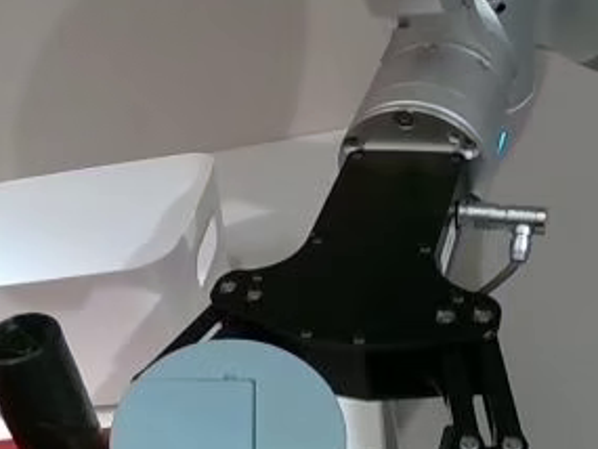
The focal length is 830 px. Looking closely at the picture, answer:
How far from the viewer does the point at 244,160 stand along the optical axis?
100.0 centimetres

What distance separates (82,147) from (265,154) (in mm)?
237

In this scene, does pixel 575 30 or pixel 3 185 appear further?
pixel 3 185

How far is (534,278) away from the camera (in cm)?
112.0

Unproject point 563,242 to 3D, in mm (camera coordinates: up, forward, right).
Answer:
(-23, 1096, 333)

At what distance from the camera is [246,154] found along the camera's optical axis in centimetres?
101.5

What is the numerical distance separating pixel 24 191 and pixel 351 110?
0.441 m

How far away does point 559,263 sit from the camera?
1110mm

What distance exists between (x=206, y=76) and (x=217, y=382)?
85.5 centimetres

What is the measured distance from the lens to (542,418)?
1.225m

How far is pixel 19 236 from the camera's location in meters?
0.741

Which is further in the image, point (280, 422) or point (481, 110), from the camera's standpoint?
point (481, 110)

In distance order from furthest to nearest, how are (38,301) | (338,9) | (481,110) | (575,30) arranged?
(338,9) → (38,301) → (575,30) → (481,110)

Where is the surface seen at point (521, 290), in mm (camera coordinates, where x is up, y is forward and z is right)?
(-88, 1128, 289)

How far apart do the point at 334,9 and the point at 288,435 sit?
2.783ft

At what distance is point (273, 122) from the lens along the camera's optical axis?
1.026 m

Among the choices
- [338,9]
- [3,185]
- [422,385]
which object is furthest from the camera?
[338,9]

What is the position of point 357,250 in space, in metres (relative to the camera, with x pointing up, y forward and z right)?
(-0.008, 0.266, 0.018)

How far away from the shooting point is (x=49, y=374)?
36.7 cm

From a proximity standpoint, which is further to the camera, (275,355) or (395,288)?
(395,288)

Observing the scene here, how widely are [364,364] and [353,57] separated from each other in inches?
31.00

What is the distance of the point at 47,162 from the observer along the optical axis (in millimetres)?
1044

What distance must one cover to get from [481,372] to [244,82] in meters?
0.811
